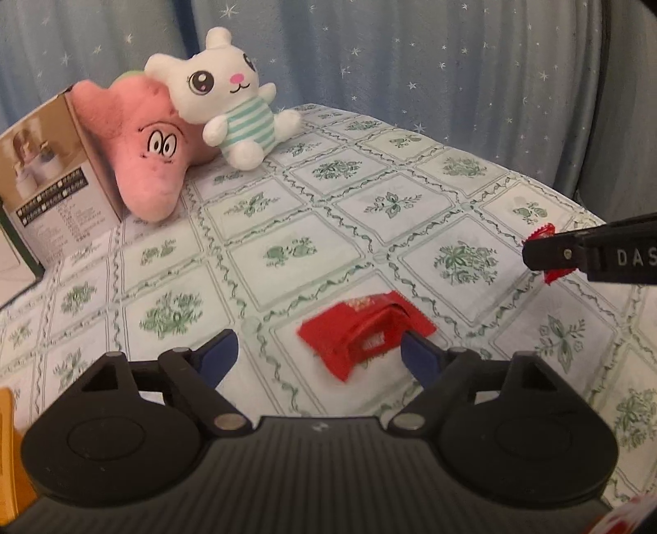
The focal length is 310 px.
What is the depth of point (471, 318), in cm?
17.5
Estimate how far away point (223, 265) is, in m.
0.235
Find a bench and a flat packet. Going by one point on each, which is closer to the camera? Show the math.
Bench: pixel (287, 255), depth ≈ 23.4 cm
Flat packet: pixel (365, 335), depth ≈ 15.7 cm
Compare the depths: 15.7 < 23.4
Answer: flat packet
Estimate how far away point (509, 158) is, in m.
0.856
